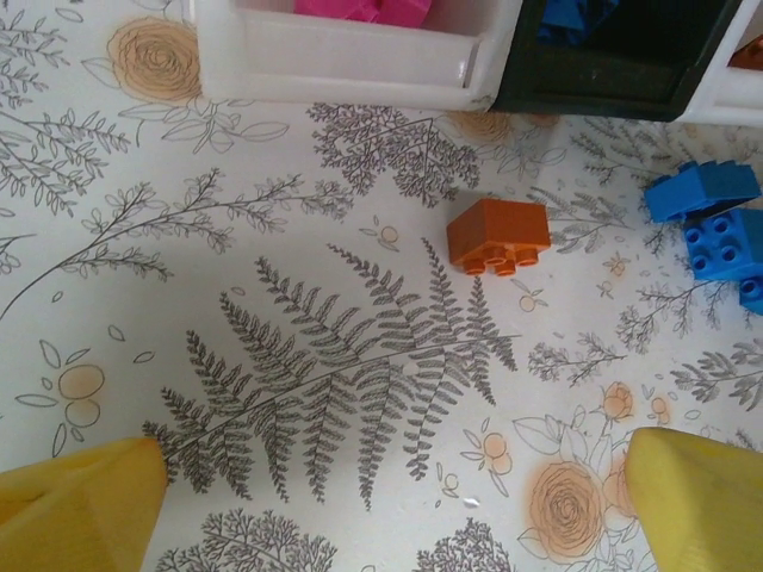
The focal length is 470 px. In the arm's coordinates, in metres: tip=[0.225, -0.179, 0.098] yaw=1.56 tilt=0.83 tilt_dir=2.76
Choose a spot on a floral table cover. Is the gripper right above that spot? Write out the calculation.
Floral table cover: pixel (231, 288)
Where the gripper would land: (309, 447)
Error right in the image ≈ -0.032 m
Error up in the image ≈ 0.057 m
Image right, in the arm's axes = (cos(yaw), sin(yaw)) = (cos(1.56), sin(1.56)) = (0.011, 1.000)
Image up, in the arm's axes = (-sin(yaw), cos(yaw)) = (-1.000, 0.011)
Move = error right × image right + error up × image up = -0.032 × (0.011, 1.000) + 0.057 × (-1.000, 0.011) = (-0.057, -0.031) m
New position = tip + move = (0.225, -0.179) + (-0.057, -0.031) = (0.168, -0.210) m
Distance to move = √((-0.057)² + (-0.031)²) = 0.065 m
Lined up (within 0.02 m)? 0.065 ≥ 0.02, so no
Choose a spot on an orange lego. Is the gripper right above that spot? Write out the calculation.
Orange lego: pixel (498, 235)
Where the gripper would land: (309, 447)
Error right in the image ≈ 0.065 m
Error up in the image ≈ 0.079 m
Image right, in the arm's axes = (cos(yaw), sin(yaw)) = (cos(1.56), sin(1.56)) = (0.011, 1.000)
Image up, in the arm's axes = (-sin(yaw), cos(yaw)) = (-1.000, 0.011)
Move = error right × image right + error up × image up = 0.065 × (0.011, 1.000) + 0.079 × (-1.000, 0.011) = (-0.078, 0.066) m
New position = tip + move = (0.225, -0.179) + (-0.078, 0.066) = (0.147, -0.113) m
Distance to move = √((-0.078)² + 0.066²) = 0.102 m
Lined up (within 0.02 m)? 0.102 ≥ 0.02, so no
